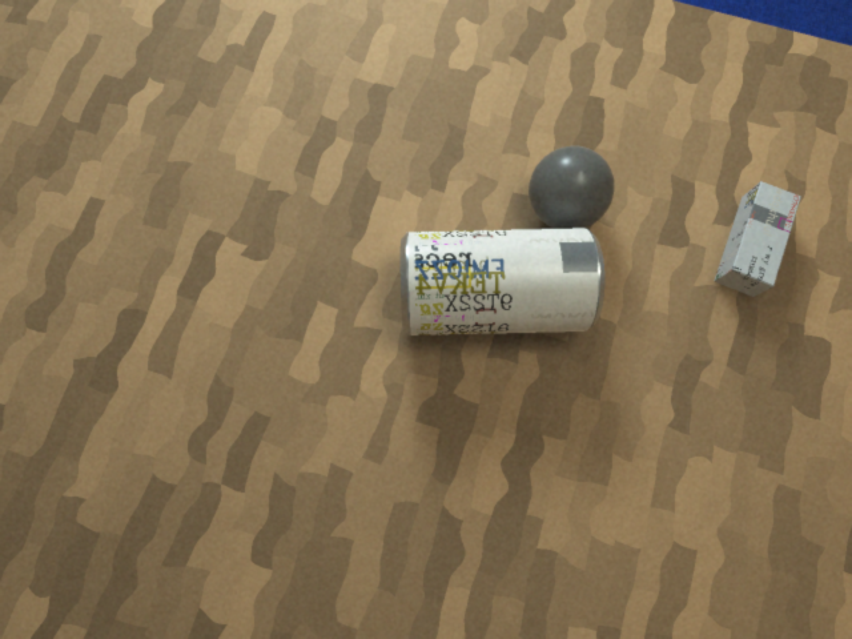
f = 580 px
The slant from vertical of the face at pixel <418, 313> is 39 degrees.
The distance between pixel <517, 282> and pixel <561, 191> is 0.075 metres.
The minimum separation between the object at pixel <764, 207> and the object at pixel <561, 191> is 0.090 metres.
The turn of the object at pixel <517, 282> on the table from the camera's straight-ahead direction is 89 degrees.
